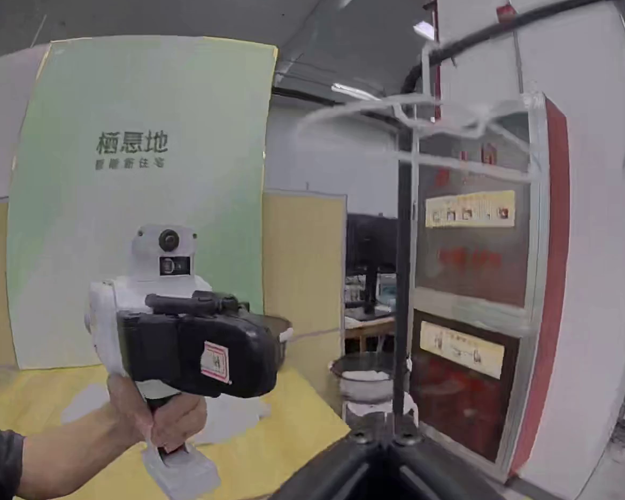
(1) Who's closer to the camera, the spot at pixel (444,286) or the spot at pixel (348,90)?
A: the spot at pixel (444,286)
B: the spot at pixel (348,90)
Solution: A: the spot at pixel (444,286)
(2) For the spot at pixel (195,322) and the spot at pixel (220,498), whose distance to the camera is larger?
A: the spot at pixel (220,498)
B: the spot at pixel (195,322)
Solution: A: the spot at pixel (220,498)
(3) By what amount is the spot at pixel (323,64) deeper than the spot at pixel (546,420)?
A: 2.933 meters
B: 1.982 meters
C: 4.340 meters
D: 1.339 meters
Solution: C: 4.340 meters
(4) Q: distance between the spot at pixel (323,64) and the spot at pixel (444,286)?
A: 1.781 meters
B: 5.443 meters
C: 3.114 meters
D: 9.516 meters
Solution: B: 5.443 meters
